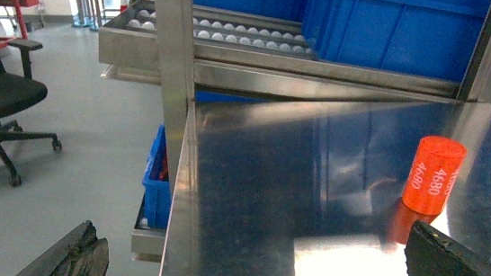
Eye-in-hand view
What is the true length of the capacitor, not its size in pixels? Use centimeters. Looks like 9.4 cm.
